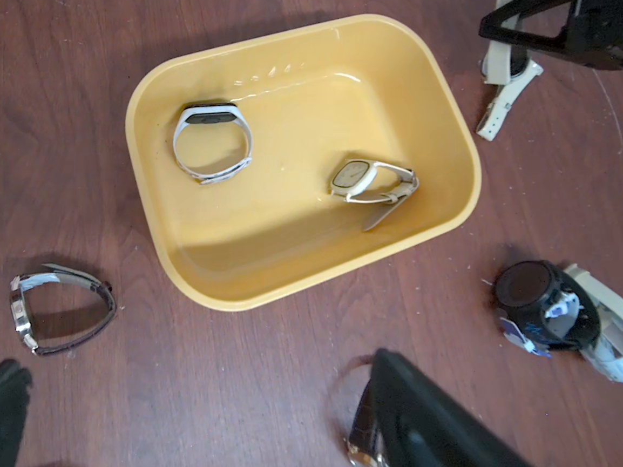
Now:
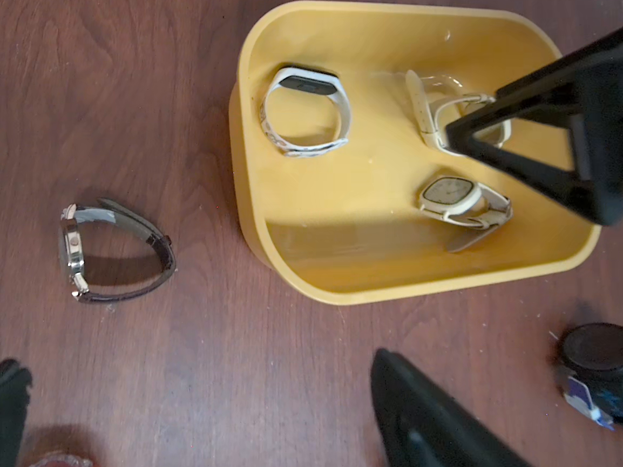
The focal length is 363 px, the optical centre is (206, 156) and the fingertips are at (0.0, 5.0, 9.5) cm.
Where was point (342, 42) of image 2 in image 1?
[230, 75]
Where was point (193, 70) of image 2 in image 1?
[109, 131]
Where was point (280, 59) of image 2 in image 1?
[182, 102]
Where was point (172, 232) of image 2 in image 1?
[113, 276]
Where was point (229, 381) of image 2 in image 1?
[187, 394]
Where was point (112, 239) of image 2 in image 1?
[63, 295]
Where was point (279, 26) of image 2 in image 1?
[161, 83]
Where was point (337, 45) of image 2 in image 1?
[227, 78]
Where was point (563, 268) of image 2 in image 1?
[462, 219]
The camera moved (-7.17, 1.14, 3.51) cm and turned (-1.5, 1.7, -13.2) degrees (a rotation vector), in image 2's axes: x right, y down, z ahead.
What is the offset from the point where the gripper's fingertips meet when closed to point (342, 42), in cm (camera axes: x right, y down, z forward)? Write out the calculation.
Match in image 1: (230, 75)
Lens distortion: small
Corrected for the turn = (230, 75) rotated by (1.5, -1.7, 13.2) degrees = (238, 72)
Shift in x = 238 − 342 = -104 px
Pixels from centre = 238 − 206 = 32 px
Depth = (focal length × move right − pixels from centre × move ahead) / shift = (363 × (-7.17) − 32 × 3.51) / (-104) = (-2602.71 − 112.32) / (-104) = -2715.03 / (-104) = 26.1 cm
Right of the camera ≈ 9.8 cm
Down from the camera ≈ -7.7 cm
From the fingertips = (right, down, depth) − fingertips = (9.8, -7.7, 26.1) − (0.0, 5.0, 9.5) = (9.8, -12.7, 16.6) cm
Between the fingers? no
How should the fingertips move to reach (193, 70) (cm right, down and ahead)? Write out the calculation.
Match in image 1: (109, 131)
Lens distortion: small
Corrected for the turn = (109, 131) rotated by (1.5, -1.7, 13.2) degrees = (107, 98)
Shift in x = 107 − 193 = -86 px
Pixels from centre = 107 − 206 = -99 px
Depth = (focal length × move right − pixels from centre × move ahead) / shift = (363 × (-7.17) − (-99) × 3.51) / (-86) = (-2602.71 − (-347.49)) / (-86) = -2255.22 / (-86) = 26.2 cm
Right of the camera ≈ -1.0 cm
Down from the camera ≈ -5.8 cm
From the fingertips = (right, down, depth) − fingertips = (-1.0, -5.8, 26.2) − (0.0, 5.0, 9.5) = (-1.0, -10.8, 16.7) cm
Between the fingers? no
